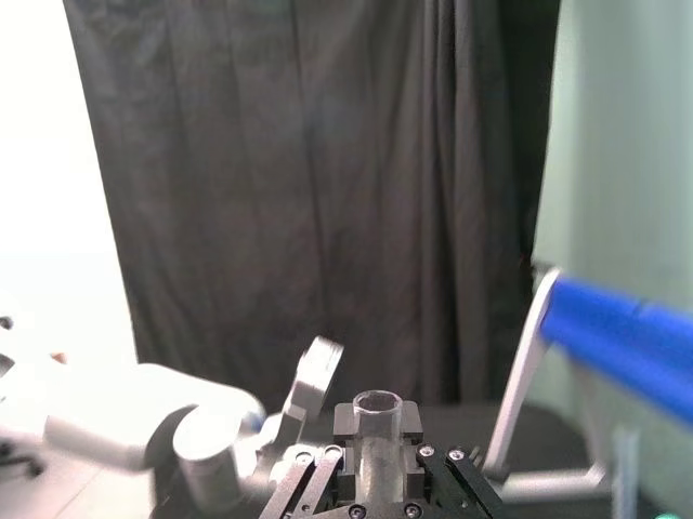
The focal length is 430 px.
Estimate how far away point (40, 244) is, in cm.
216.2
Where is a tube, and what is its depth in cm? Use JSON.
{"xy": [386, 467], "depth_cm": 14.4}
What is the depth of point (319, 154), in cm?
117.4
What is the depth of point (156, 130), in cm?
123.8
